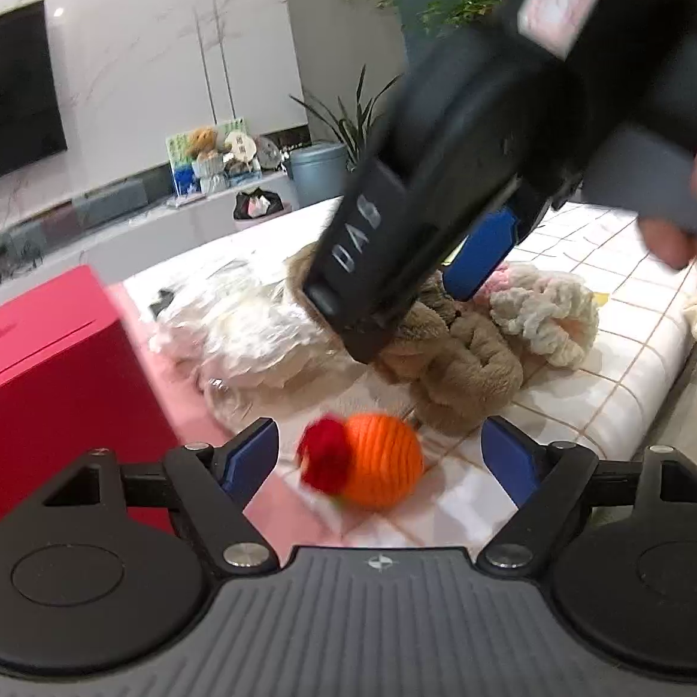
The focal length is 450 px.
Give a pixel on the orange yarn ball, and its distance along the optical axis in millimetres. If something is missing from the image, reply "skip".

<378, 461>, 170 mm

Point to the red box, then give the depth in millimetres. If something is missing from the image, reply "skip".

<12, 380>, 99 mm

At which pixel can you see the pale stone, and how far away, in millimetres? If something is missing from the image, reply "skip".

skip

